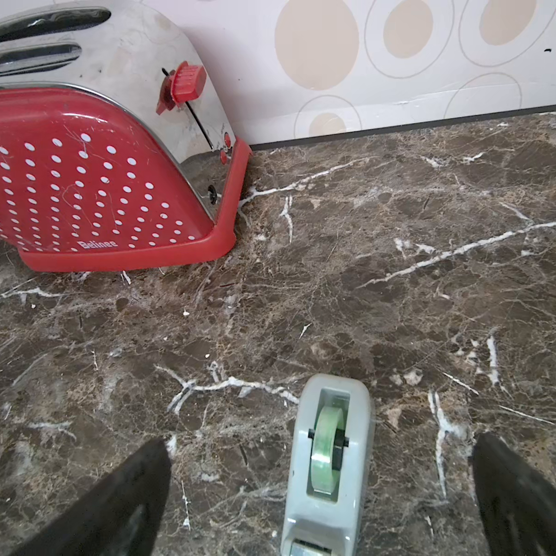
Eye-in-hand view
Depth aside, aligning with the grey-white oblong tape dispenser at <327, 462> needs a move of zero inches to the right and four inches down.
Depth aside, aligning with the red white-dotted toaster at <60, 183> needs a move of nine inches to the left and one inch up.
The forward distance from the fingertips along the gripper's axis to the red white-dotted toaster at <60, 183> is eight inches.
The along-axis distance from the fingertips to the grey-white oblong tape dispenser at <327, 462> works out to three inches.
